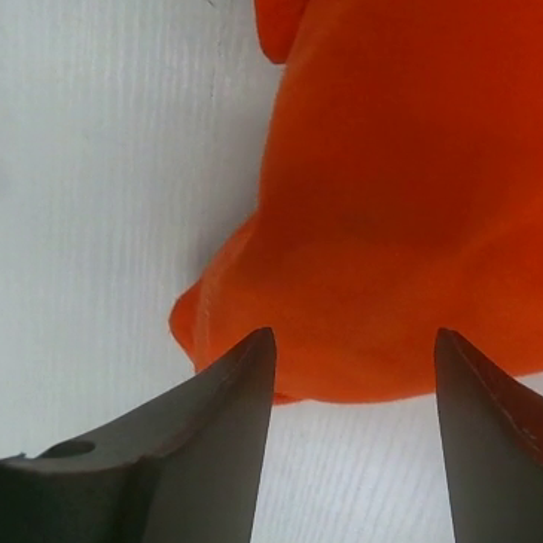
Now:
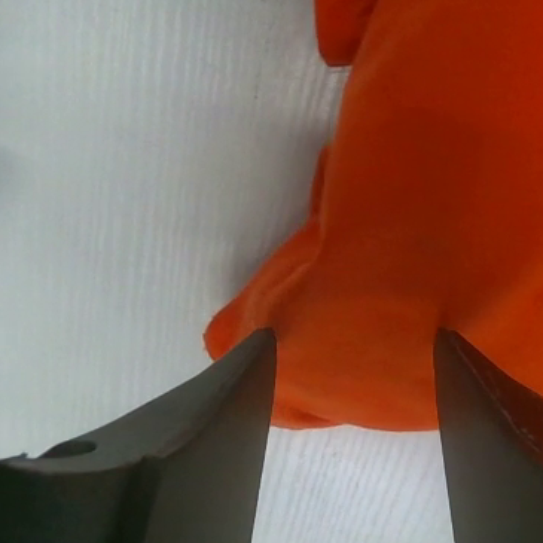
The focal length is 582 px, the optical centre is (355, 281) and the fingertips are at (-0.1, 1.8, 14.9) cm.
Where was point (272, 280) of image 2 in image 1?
[227, 264]
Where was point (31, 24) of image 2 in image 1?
[3, 35]
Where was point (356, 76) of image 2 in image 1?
[290, 70]
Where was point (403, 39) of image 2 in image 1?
[326, 32]
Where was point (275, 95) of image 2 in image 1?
[229, 93]
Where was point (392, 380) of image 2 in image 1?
[336, 347]
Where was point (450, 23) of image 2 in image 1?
[365, 16]
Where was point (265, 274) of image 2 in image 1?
[221, 259]
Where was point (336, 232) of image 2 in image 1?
[280, 216]
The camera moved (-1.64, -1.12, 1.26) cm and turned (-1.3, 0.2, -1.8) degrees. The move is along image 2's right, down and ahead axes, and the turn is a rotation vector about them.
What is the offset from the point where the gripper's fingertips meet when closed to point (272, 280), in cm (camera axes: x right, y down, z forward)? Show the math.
Match in image 1: (227, 264)
Lens distortion: small
With the camera's turn undone = (227, 264) rotated by (1.3, -0.2, 1.8) degrees = (226, 247)
Shift in x = 226 - 272 = -46 px
Pixels from centre = 226 - 355 = -129 px
Depth = (focal length * move right - pixels from centre * move ahead) / shift = (582 * (-1.64) - (-129) * 1.26) / (-46) = (-954.48 - (-162.54)) / (-46) = -791.94 / (-46) = 17.2 cm
Right of the camera = (x - centre x) * depth / focal length = (272 - 355) * 17.2 / 582 = -2.5 cm
Down from the camera = (y - centre y) * depth / focal length = (280 - 281) * 17.2 / 582 = 0.0 cm
From the fingertips = (right, down, depth) - fingertips = (-2.5, 0.0, 17.2) - (-0.1, 1.8, 14.9) = (-2.4, -1.8, 2.3) cm
Is that point where the fingertips would close? no
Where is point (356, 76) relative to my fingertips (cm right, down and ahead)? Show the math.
Match in image 1: (290, 70)
Lens distortion: small
With the camera's turn undone = (290, 70) rotated by (1.3, -0.2, 1.8) degrees = (294, 53)
Shift in x = 294 - 356 = -62 px
Pixels from centre = 294 - 355 = -61 px
Depth = (focal length * move right - pixels from centre * move ahead) / shift = (582 * (-1.64) - (-61) * 1.26) / (-62) = (-954.48 - (-76.86)) / (-62) = -877.62 / (-62) = 14.2 cm
Right of the camera = (x - centre x) * depth / focal length = (356 - 355) * 14.2 / 582 = 0.0 cm
Down from the camera = (y - centre y) * depth / focal length = (76 - 281) * 14.2 / 582 = -5.0 cm
From the fingertips = (right, down, depth) - fingertips = (0.0, -5.0, 14.2) - (-0.1, 1.8, 14.9) = (0.1, -6.8, -0.7) cm
Is that point where the fingertips would close? no
